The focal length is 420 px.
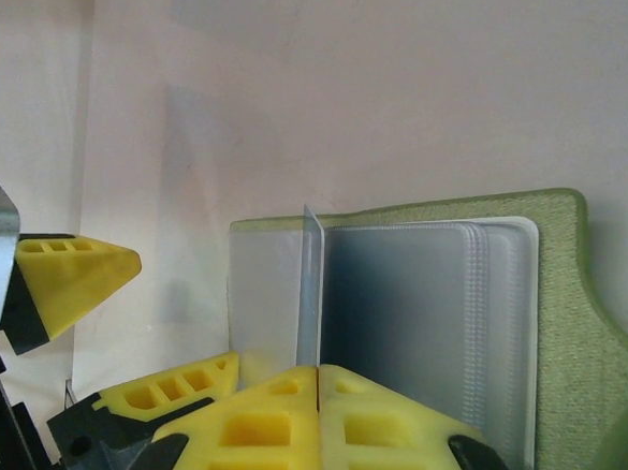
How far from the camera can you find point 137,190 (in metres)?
0.36

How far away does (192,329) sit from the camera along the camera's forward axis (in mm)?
248

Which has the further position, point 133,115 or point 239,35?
point 133,115

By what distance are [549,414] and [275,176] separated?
13.1 centimetres

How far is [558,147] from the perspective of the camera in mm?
90

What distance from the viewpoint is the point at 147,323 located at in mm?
320

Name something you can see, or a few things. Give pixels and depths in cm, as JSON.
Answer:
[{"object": "holder", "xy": [559, 323], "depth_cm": 8.7}, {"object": "pocket leaf", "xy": [309, 293], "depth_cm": 14.8}]

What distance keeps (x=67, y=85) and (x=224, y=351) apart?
606 millimetres

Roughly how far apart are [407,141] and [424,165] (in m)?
0.01

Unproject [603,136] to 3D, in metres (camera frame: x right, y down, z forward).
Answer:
(0.057, -0.019, 0.083)

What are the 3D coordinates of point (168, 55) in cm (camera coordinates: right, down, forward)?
(-11.0, -13.5, 31.6)

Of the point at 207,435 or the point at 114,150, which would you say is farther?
the point at 114,150

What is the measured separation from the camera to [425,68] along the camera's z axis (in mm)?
120

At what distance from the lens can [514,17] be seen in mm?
99

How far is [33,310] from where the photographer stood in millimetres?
212

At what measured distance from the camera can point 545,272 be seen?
0.09 meters

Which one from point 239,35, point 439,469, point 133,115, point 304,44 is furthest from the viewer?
point 133,115

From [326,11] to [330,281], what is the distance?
10.2 cm
